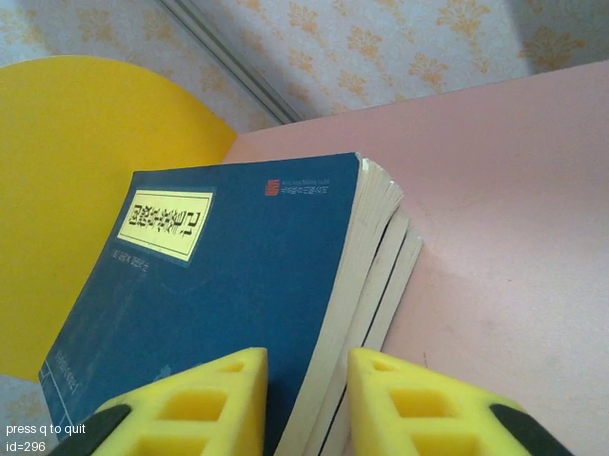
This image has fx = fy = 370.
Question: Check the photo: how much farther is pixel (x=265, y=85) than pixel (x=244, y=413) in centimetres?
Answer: 66.5 cm

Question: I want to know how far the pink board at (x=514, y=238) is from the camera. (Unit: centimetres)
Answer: 10.3 cm

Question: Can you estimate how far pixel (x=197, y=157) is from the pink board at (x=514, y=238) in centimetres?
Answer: 21.4 cm

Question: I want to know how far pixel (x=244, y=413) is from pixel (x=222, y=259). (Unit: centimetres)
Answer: 7.4 cm

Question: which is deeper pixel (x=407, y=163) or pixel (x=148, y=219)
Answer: pixel (x=148, y=219)

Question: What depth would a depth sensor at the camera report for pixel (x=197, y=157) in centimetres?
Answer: 26.1 cm

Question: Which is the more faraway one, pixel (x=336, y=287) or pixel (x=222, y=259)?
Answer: pixel (x=222, y=259)

